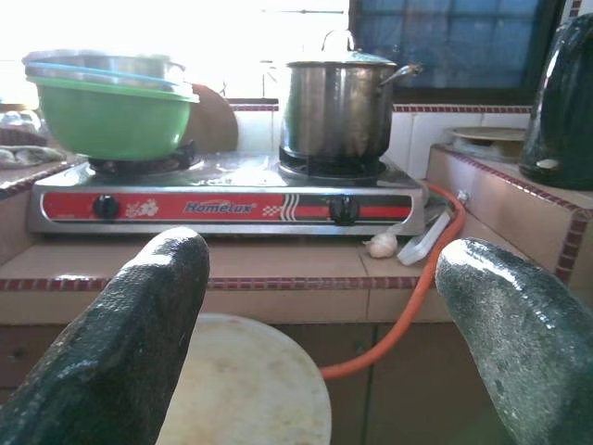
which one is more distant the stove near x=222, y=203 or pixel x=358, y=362 The stove near x=222, y=203.
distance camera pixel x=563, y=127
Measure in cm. ~57.4 cm.
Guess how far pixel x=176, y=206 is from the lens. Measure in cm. ~60.2 cm.
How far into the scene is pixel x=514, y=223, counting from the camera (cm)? ~63.2 cm.
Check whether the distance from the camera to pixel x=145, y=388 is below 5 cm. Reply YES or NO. NO.
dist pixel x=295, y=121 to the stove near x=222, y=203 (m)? ~0.205 m.
